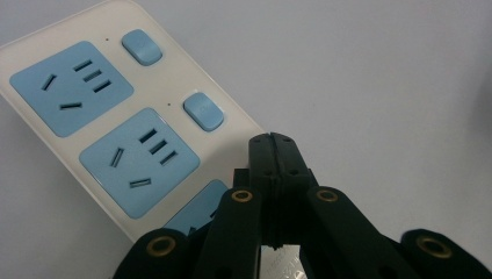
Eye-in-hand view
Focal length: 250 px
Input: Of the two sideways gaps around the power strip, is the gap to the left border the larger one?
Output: no
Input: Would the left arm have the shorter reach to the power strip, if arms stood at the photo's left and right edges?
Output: yes
